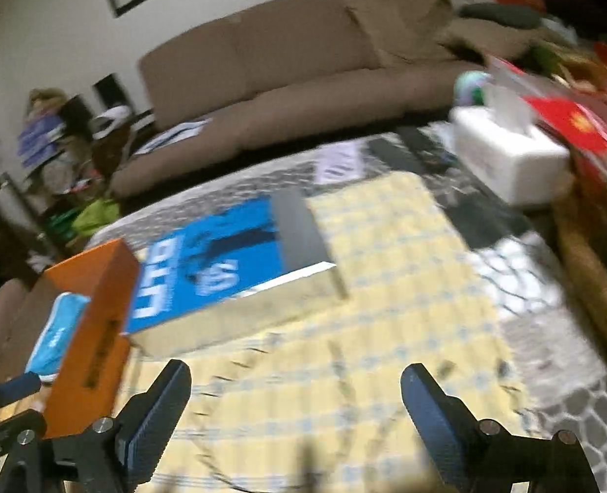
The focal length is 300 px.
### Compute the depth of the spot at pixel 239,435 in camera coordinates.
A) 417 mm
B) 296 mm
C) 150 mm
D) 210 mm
D

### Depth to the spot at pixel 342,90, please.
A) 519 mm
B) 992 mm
B

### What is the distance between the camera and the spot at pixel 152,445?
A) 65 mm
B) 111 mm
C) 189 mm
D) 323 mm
A

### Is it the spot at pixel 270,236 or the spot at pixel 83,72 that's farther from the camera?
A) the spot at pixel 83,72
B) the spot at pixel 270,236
A

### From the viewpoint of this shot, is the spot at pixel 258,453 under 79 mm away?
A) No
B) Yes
A

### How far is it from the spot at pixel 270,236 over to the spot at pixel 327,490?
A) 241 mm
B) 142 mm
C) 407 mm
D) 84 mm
A

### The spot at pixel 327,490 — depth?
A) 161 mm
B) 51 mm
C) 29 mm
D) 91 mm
A

